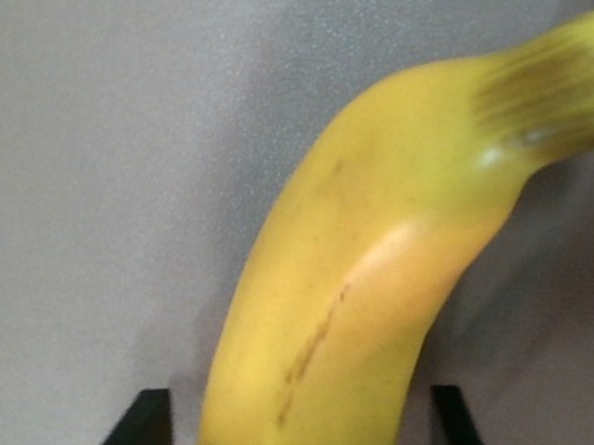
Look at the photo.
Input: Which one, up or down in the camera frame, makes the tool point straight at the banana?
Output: Up
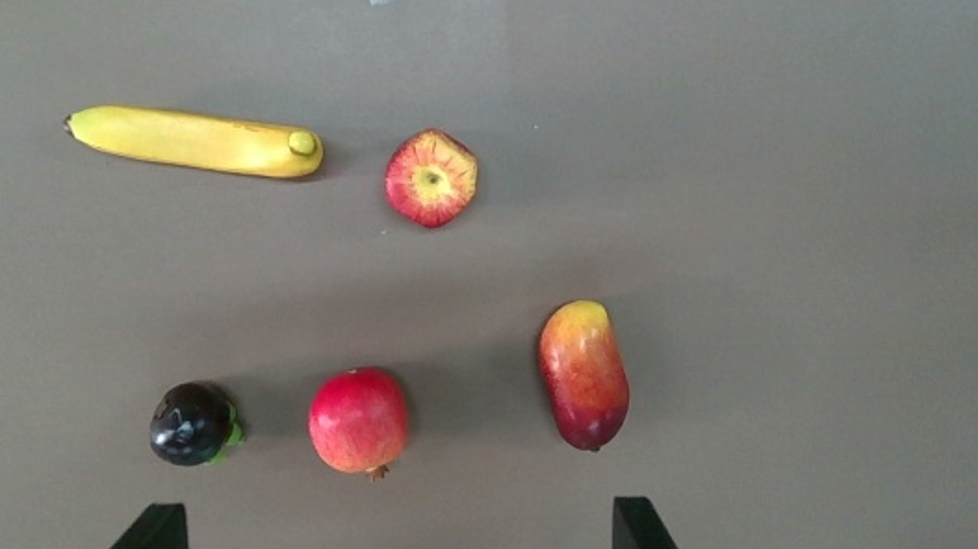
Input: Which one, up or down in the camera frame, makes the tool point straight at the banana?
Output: Up
